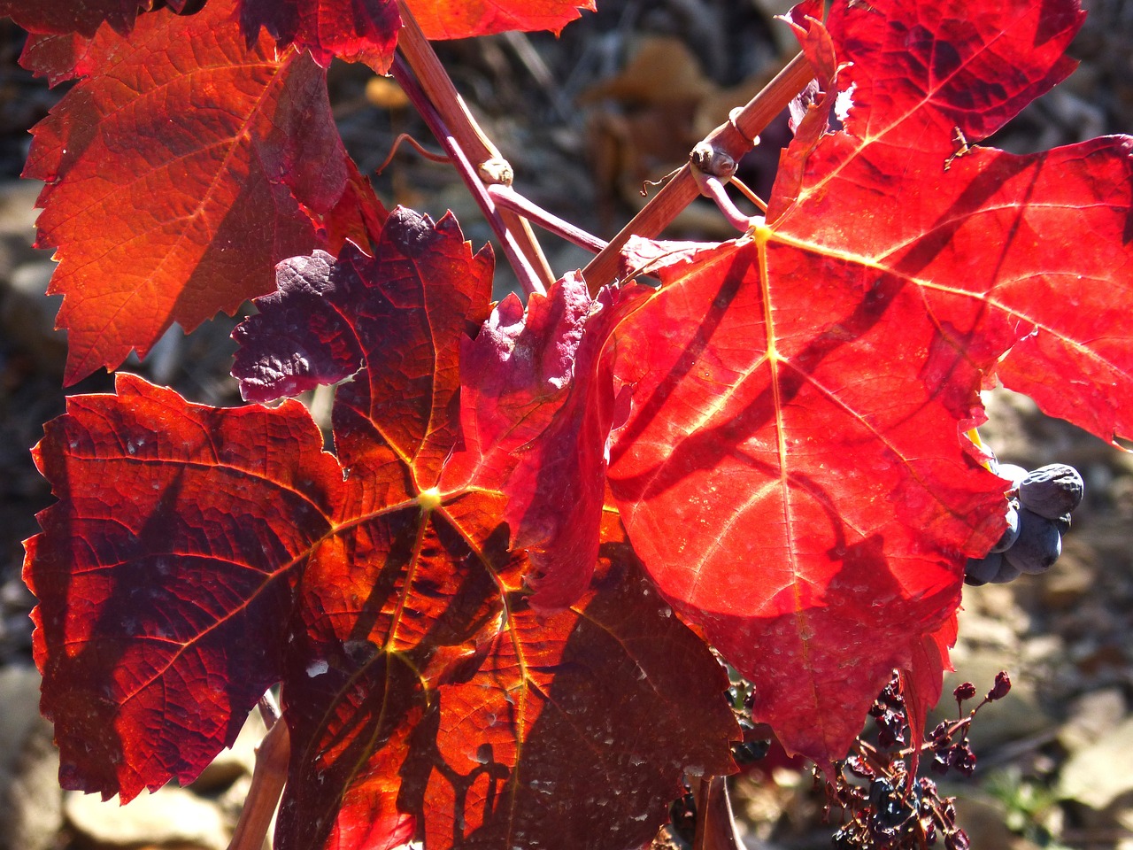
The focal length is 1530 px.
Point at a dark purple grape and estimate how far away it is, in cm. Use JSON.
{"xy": [1052, 490], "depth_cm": 31.3}
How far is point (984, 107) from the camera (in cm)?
25.4
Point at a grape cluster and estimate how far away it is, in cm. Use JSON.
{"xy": [1028, 522], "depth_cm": 31.8}
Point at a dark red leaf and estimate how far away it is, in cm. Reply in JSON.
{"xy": [168, 575], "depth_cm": 28.0}
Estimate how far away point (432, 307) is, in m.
0.272
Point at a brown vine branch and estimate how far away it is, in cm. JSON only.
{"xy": [687, 182], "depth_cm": 28.4}
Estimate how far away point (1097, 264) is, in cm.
26.0
